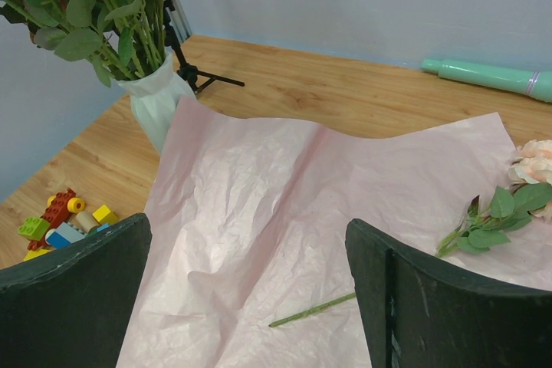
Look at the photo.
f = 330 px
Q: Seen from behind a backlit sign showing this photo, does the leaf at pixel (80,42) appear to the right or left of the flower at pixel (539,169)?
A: right
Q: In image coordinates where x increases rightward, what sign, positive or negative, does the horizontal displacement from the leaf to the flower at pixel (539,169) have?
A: positive
